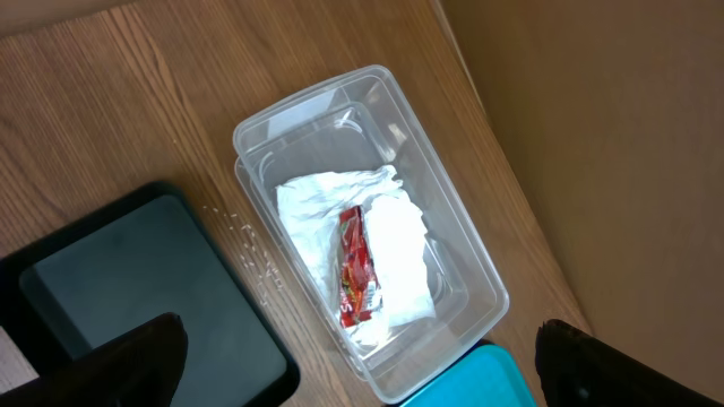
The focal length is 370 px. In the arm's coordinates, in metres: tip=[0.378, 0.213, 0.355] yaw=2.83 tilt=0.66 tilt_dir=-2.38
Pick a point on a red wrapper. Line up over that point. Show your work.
Red wrapper: pixel (360, 301)
Where the gripper would land: (255, 265)
Error right in the picture ≈ 0.110 m
Error up in the picture ≈ -0.037 m
Picture right, in the arm's axes = (cos(yaw), sin(yaw)) = (cos(2.83), sin(2.83)) = (-0.952, 0.307)
Picture up, in the arm's axes = (-sin(yaw), cos(yaw)) = (-0.307, -0.952)
Move = error right * picture right + error up * picture up = 0.110 * (-0.952, 0.307) + (-0.037) * (-0.307, -0.952) = (-0.093, 0.069) m
New position = tip + move = (0.378, 0.213) + (-0.093, 0.069) = (0.285, 0.282) m
Distance to move = sqrt((-0.093)^2 + 0.069^2) = 0.116 m
Lined up already (within 0.02 m)? 0.116 >= 0.02, so no
